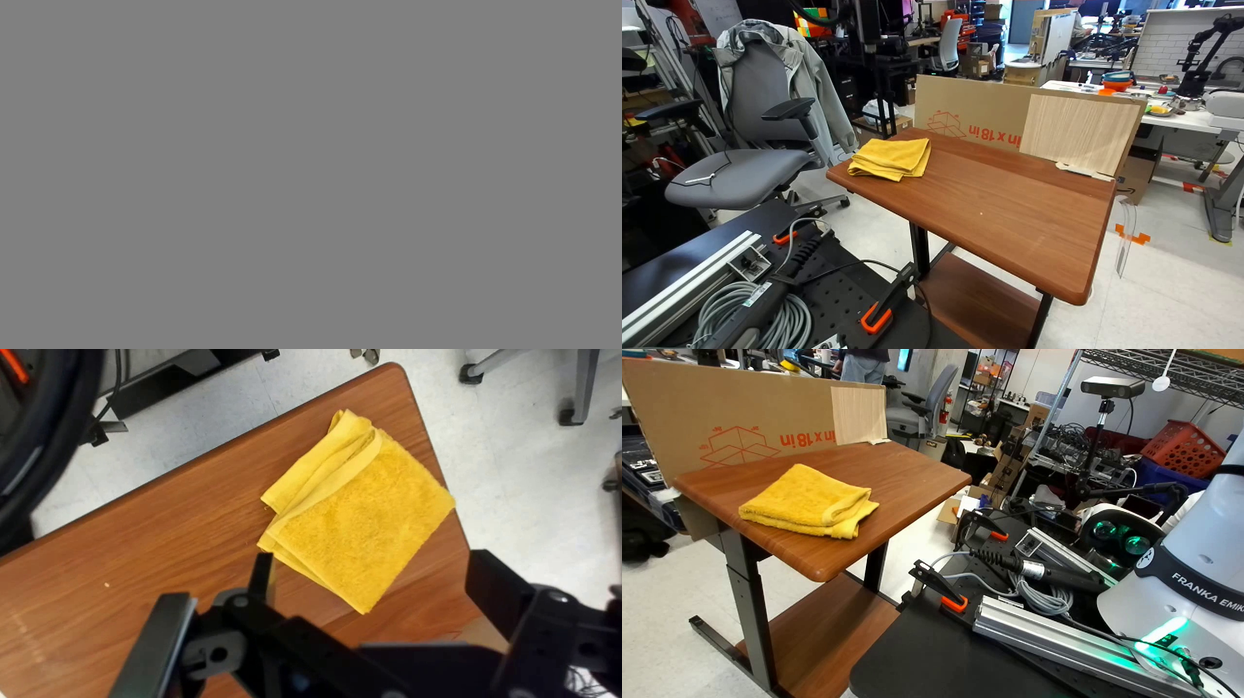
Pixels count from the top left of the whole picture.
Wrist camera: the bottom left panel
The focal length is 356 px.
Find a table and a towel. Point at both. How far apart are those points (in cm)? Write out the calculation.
Table: at (160, 533), depth ≈ 39.9 cm
Towel: at (365, 519), depth ≈ 41.1 cm
Offset in the image plane ≈ 23.2 cm
Depth offset = 41.1 - 39.9 = 1.2 cm
Total distance = √(offset in the image plane² + depth offset²) = √(23.2² + 1.2²) = 23.2 cm
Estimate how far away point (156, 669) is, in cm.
8.1
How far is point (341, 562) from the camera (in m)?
0.421
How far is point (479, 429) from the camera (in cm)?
108.4
